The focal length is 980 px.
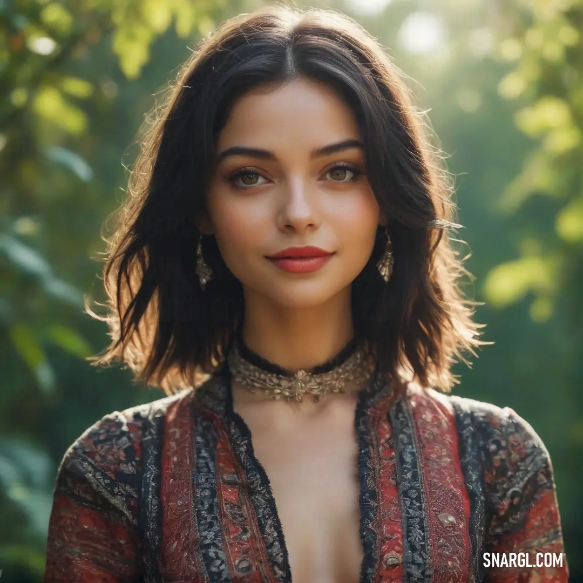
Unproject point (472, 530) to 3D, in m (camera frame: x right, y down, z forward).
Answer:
(0.38, 0.50, 2.07)

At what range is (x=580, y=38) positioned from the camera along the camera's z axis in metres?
3.17

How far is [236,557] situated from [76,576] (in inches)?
14.3

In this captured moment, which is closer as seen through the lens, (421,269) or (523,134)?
(421,269)

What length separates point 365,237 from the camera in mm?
2082

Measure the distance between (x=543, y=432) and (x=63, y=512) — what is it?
2.72 m

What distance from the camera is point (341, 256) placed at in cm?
205

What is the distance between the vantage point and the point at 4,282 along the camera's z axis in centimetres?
265

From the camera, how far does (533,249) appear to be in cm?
401

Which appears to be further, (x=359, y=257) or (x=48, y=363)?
(x=48, y=363)

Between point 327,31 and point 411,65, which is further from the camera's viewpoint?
point 411,65

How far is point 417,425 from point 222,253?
0.58m

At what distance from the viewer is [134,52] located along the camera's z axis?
2.93 m

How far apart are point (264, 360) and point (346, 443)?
0.86 ft

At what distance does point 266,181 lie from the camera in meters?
2.04

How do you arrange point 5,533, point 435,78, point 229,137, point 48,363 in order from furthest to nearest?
point 435,78 → point 48,363 → point 5,533 → point 229,137

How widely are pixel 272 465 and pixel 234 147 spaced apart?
0.68 m

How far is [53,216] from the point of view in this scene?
156 inches

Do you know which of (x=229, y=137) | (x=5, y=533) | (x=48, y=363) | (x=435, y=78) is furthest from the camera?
(x=435, y=78)

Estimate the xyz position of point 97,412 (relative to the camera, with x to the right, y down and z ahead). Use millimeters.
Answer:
(-857, 533, 4348)

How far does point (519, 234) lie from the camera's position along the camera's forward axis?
4375mm

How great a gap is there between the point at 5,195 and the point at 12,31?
545mm

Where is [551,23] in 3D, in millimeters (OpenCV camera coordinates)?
(827, -851, 3125)
